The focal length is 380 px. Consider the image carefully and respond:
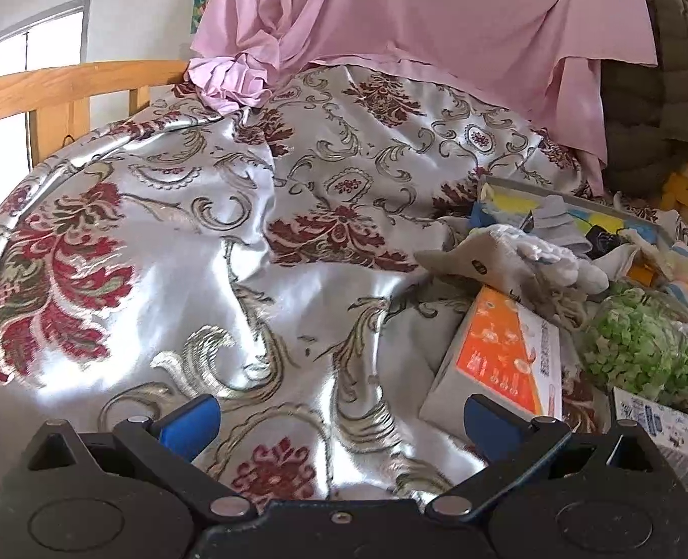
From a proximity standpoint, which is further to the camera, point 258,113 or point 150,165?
point 258,113

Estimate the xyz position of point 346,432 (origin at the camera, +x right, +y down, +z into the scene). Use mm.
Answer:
(1, 80, 187)

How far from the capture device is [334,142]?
0.56 meters

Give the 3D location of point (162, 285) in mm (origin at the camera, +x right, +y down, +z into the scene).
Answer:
(-103, 2, 199)

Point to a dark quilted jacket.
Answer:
(661, 90)

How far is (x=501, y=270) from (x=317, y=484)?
0.20 meters

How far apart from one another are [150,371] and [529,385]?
0.699 ft

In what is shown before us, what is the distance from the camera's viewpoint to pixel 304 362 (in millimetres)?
219

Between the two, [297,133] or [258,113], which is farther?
[258,113]

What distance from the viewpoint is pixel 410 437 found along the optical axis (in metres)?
0.19

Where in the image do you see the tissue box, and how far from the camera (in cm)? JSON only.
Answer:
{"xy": [505, 358], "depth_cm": 21.2}

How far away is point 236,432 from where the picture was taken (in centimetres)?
16.5

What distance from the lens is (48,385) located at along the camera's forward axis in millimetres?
130

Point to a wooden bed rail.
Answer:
(35, 95)

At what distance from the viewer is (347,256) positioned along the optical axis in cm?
38.0

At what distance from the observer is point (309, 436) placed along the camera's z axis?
162mm

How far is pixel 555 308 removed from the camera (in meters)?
0.32

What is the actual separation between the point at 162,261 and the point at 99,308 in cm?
4.9

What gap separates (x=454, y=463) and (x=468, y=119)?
65.7 cm

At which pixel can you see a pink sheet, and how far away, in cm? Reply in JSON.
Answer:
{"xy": [429, 19], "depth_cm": 84.2}

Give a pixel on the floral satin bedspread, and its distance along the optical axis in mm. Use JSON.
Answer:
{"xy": [176, 272], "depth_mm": 210}
